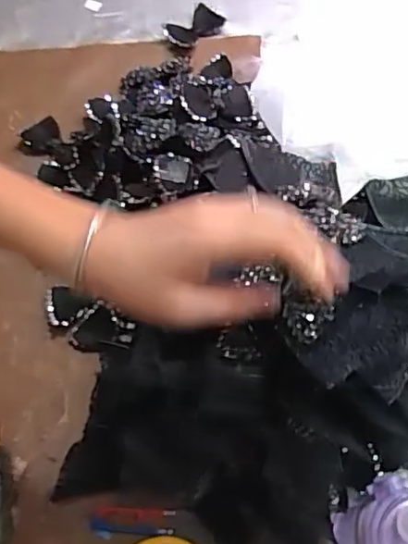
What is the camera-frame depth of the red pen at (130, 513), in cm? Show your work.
Edges: (94, 511), (175, 514)
Physical span across the line of sight ~ 8.1 cm
Span in the image = sqrt((175 - 94)**2 + (514 - 511)**2) = 81 px
Focal length ~ 580 px
Distance = focal length * physical span / span in the image = 580 * 8.1 / 81 = 58.0 cm
